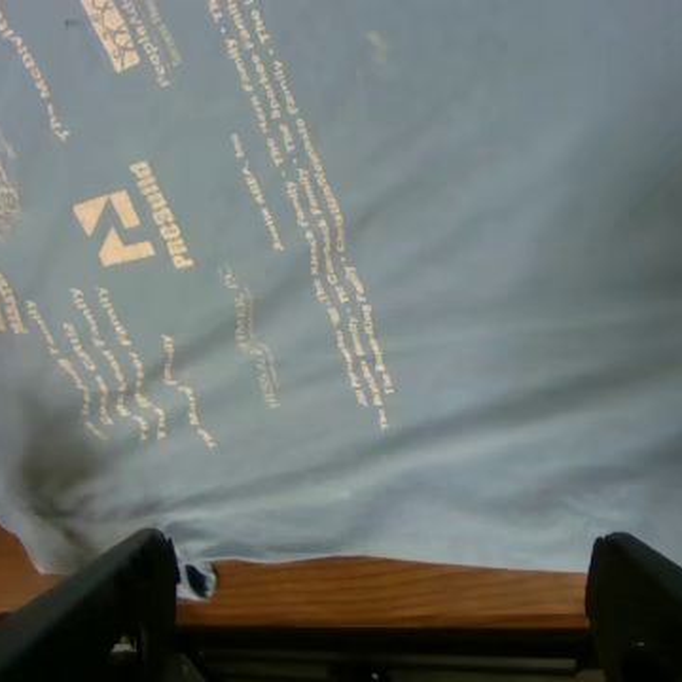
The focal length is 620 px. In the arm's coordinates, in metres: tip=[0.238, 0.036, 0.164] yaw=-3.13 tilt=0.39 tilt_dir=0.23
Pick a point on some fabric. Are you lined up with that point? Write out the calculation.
Fabric: at (476, 281)
Going straight down, the gripper lands at: (553, 222)
Offset right in the image ≈ -0.028 m
Offset up in the image ≈ -0.030 m
Image right, in the arm's axes = (cos(yaw), sin(yaw)) = (cos(-3.13), sin(-3.13)) = (-1.000, -0.012)
Image up, in the arm's axes = (-sin(yaw), cos(yaw)) = (0.012, -1.000)
Move = offset right × image right + offset up × image up = -0.028 × (-1.000, -0.012) + (-0.030) × (0.012, -1.000) = (0.028, 0.030) m
New position = tip + move = (0.238, 0.036) + (0.028, 0.030) = (0.266, 0.066) m
Length of the move = √(0.028² + 0.030²) = 0.041 m
Lined up (within 0.02 m)? 0.041 ≥ 0.02, so no
